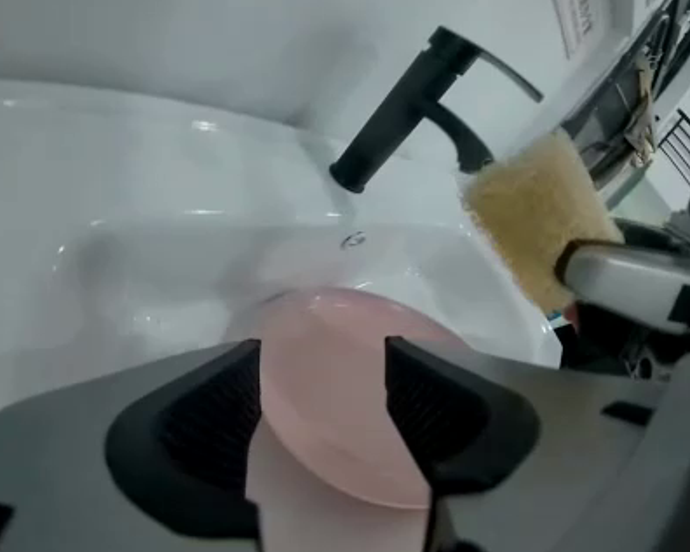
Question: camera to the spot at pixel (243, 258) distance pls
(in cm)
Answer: 22.0

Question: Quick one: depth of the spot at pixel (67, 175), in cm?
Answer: 10.3

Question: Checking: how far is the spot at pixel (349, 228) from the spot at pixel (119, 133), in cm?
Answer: 22.6

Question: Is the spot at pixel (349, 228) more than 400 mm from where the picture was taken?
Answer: No

